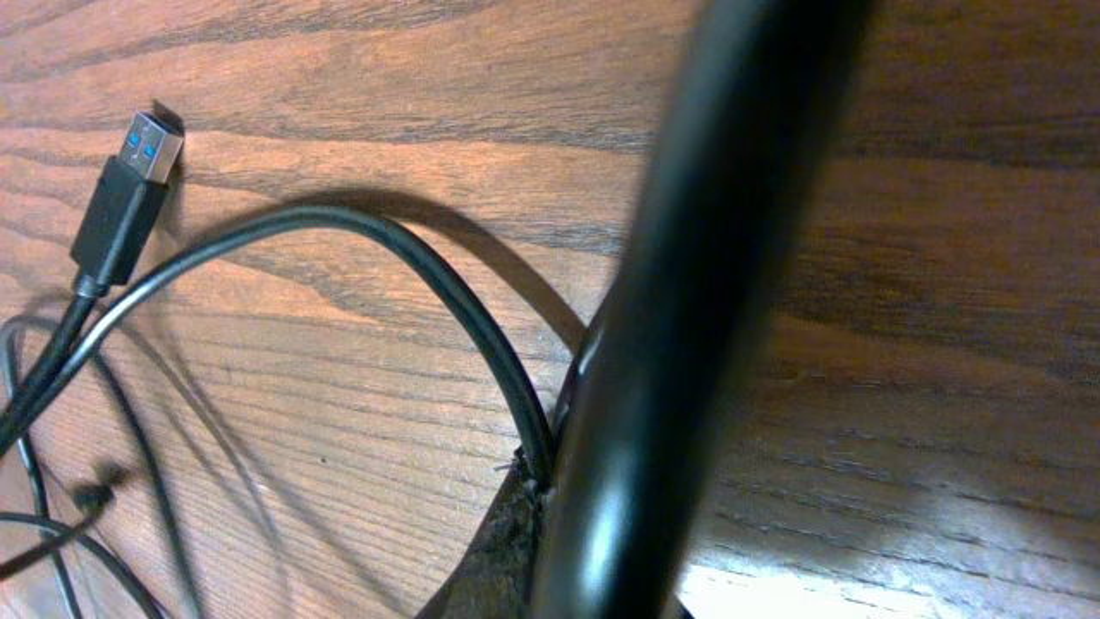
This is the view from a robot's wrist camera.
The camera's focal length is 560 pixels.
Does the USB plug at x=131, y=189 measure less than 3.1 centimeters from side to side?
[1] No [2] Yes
[2]
